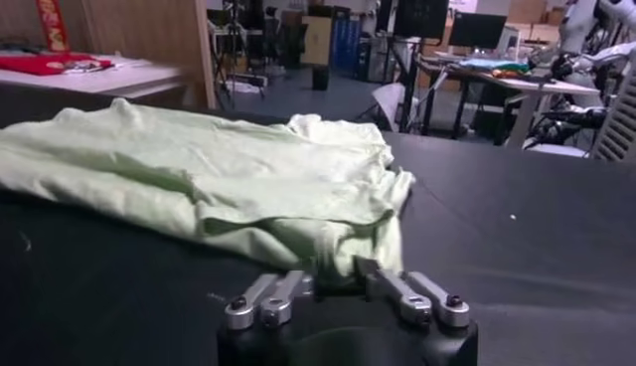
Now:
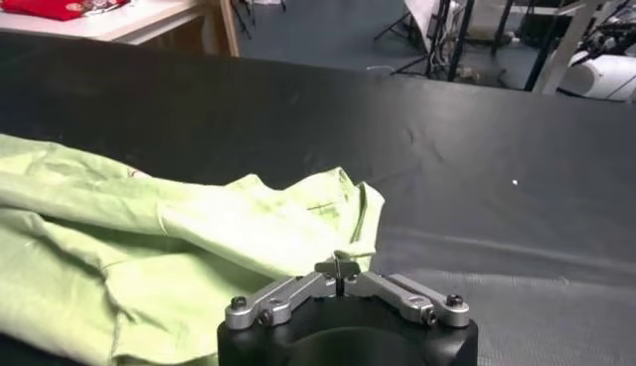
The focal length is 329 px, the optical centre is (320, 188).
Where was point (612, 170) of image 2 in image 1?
[602, 210]
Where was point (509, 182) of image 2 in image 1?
[505, 219]
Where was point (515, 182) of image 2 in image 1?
[511, 219]
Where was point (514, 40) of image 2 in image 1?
[469, 131]
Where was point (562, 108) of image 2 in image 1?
[538, 161]
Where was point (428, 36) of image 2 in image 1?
[396, 121]
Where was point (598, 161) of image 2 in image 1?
[586, 203]
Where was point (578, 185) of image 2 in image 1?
[575, 222]
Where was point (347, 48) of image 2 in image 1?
hidden
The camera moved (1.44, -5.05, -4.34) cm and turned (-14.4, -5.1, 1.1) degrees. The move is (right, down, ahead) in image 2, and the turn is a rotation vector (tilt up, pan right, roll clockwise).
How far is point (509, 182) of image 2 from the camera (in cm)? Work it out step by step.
Same point in image 1: (505, 219)
Lens distortion: small
With the camera's turn undone = (505, 219) rotated by (14.4, 5.1, -1.1) degrees = (548, 131)
Parallax in y = 131 − 182 = -51 px
Pixels from centre = 131 − 188 = -57 px
Depth = (focal length × move down − pixels from centre × move ahead) ÷ parallax = (329 × (-5.05) − (-57) × (-4.34)) ÷ (-51) = (-1661.45 − 247.38) ÷ (-51) = -1908.83 ÷ (-51) = 37.4 cm
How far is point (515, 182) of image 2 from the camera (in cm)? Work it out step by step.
Same point in image 1: (511, 219)
Lens distortion: small
With the camera's turn undone = (511, 219) rotated by (14.4, 5.1, -1.1) degrees = (554, 131)
Parallax in y = 131 − 182 = -51 px
Pixels from centre = 131 − 188 = -57 px
Depth = (focal length × move down − pixels from centre × move ahead) ÷ parallax = (329 × (-5.05) − (-57) × (-4.34)) ÷ (-51) = (-1661.45 − 247.38) ÷ (-51) = -1908.83 ÷ (-51) = 37.4 cm
